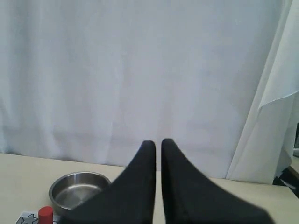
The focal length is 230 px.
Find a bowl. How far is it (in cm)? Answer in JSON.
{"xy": [55, 192], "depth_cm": 68.9}
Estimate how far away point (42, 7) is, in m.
0.756
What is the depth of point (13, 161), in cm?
86.1
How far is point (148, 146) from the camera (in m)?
0.107
